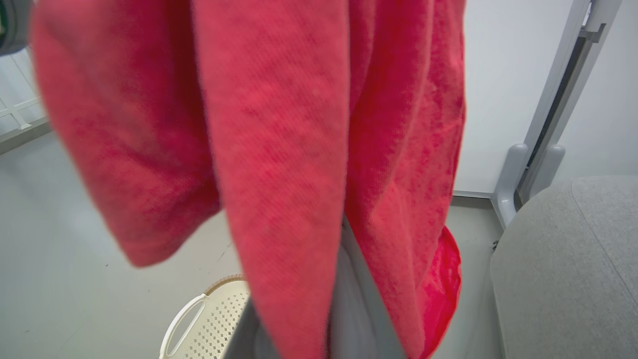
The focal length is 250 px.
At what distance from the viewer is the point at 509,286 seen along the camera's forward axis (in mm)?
372

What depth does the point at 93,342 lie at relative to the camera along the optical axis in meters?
0.544

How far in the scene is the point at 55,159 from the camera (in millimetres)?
1459

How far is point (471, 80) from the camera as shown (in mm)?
532

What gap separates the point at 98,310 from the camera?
2.017ft

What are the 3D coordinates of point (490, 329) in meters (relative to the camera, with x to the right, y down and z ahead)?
(0.357, 0.314, 0.481)

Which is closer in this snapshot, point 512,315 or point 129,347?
point 512,315

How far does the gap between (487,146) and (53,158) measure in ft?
7.590

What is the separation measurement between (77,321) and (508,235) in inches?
40.02

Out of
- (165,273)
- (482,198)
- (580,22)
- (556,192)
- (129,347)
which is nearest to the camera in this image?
(556,192)

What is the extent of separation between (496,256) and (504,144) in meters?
0.305

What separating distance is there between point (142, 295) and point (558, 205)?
0.912m

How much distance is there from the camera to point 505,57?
1.607ft

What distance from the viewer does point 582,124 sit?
517 millimetres

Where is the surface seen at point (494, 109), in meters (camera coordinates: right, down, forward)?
(0.414, -0.157, 0.555)

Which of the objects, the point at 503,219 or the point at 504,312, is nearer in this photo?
the point at 504,312

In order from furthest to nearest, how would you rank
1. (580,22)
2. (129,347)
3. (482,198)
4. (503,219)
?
1. (482,198)
2. (503,219)
3. (129,347)
4. (580,22)

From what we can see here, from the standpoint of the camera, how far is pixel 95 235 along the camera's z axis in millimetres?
854

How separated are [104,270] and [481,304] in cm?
103.6

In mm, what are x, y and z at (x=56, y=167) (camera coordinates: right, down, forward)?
(-1543, -56, 1364)

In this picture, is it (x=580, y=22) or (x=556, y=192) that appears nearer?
(x=556, y=192)

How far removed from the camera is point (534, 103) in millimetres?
523

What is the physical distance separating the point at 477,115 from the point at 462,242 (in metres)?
0.336
